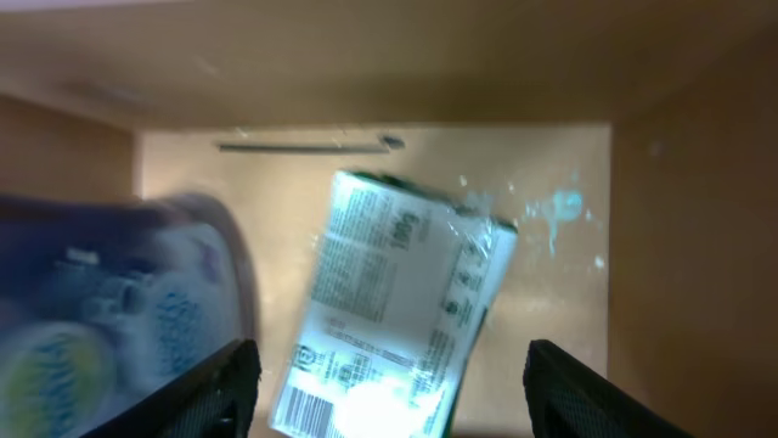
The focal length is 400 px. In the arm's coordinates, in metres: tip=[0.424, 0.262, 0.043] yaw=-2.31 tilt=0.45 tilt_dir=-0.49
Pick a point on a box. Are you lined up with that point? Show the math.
Box: pixel (415, 257)
Spot straight below the gripper: (392, 339)
Gap right in the picture ~ 0.007 m
Gap up in the picture ~ 0.024 m
Picture right, in the arm's axes = (cos(yaw), sin(yaw)) = (cos(-2.31), sin(-2.31)) = (-0.674, -0.739)
Picture up, in the arm's axes = (-sin(yaw), cos(yaw)) = (0.739, -0.674)
Move = gap right * picture right + gap up * picture up = 0.007 * (-0.674, -0.739) + 0.024 * (0.739, -0.674) = (0.013, -0.021) m
Goal = tip + move = (0.424, 0.262) + (0.013, -0.021) = (0.437, 0.241) m
Distance to move = sqrt(0.013**2 + (-0.021)**2) = 0.025 m
Lined up (within 0.02 m)? 0.025 >= 0.02, so no
